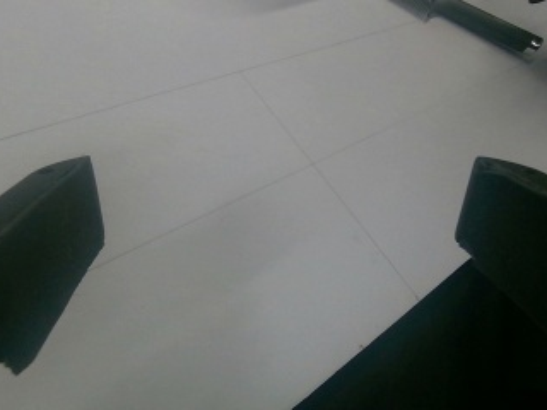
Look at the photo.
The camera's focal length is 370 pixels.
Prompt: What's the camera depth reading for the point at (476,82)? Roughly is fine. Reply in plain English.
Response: Its depth is about 0.36 m.

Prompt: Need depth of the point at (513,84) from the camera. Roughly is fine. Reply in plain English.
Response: Close to 0.37 m.

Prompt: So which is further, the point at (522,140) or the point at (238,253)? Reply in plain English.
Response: Looks like the point at (522,140).

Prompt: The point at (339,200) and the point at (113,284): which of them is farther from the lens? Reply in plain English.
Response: The point at (339,200), I'd say.

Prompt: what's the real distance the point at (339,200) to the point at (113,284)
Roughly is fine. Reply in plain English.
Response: Close to 0.14 m.

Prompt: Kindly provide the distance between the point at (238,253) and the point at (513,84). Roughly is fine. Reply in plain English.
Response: Straight line: 0.34 m.

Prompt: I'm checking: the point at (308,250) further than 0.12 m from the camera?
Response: Yep

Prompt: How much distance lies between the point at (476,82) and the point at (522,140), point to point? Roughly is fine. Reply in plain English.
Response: About 0.07 m apart.

